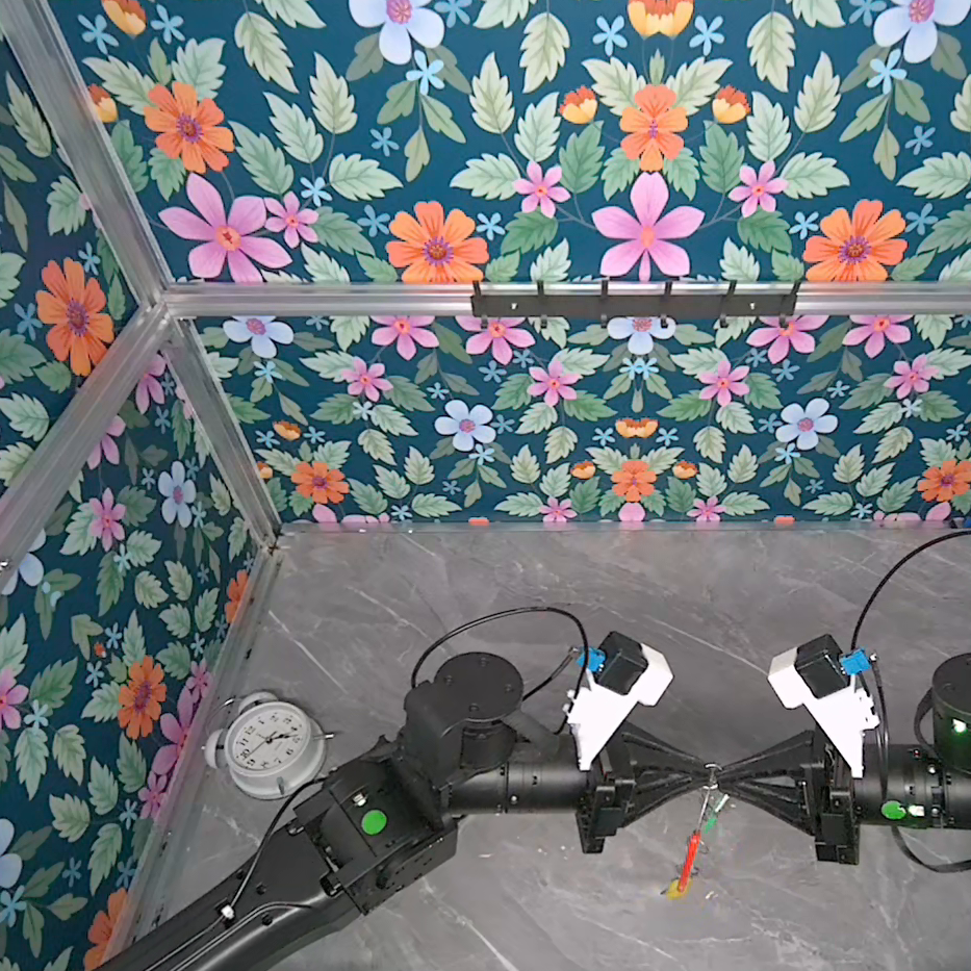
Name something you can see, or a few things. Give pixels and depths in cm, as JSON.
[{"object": "black hook rail", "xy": [735, 303], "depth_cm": 93.3}, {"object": "white round alarm clock", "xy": [269, 746], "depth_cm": 94.0}]
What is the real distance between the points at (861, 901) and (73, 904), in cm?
87.3
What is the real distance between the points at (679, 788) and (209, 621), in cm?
83.9
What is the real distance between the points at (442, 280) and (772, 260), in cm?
40.7
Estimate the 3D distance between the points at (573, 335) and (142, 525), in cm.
60.0
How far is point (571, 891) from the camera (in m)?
0.874
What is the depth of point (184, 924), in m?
0.436
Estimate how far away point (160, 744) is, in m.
0.988
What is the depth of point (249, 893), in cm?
45.0
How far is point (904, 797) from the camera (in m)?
0.511
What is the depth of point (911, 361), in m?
1.046
